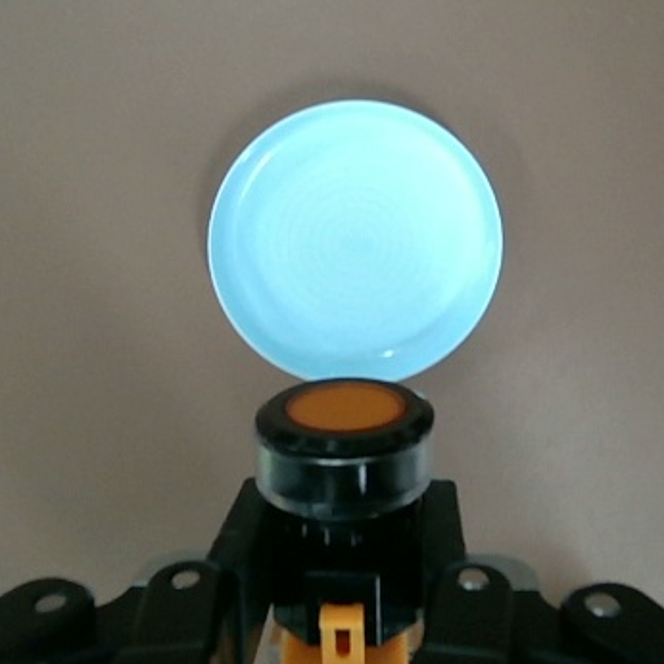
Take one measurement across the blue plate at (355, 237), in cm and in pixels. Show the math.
Real size ≈ 18.6 cm
Edges: (208, 236), (501, 243)
Size in the image = √((501 - 208)² + (243 - 236)²) = 293 px
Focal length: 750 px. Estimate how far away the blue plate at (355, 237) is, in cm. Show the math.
Distance from the camera = focal length × real size / size in the image = 750 × 18.6 / 293 = 47.6 cm
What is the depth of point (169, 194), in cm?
47.0
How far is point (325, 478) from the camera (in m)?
0.141
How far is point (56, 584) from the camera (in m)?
0.113
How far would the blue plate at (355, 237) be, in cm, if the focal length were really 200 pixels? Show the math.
Distance from the camera = focal length × real size / size in the image = 200 × 18.6 / 293 = 12.7 cm
